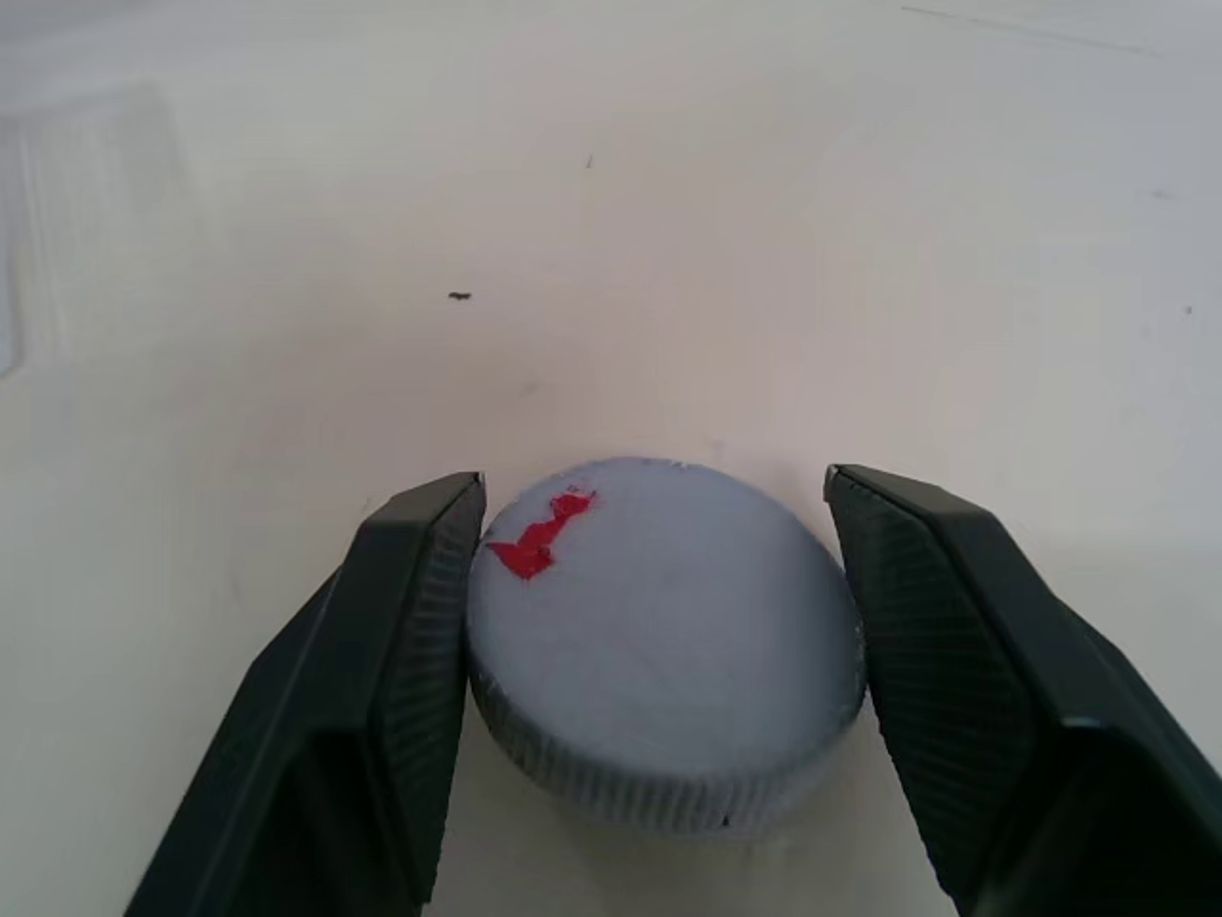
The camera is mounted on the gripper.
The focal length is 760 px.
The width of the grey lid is 44mm.
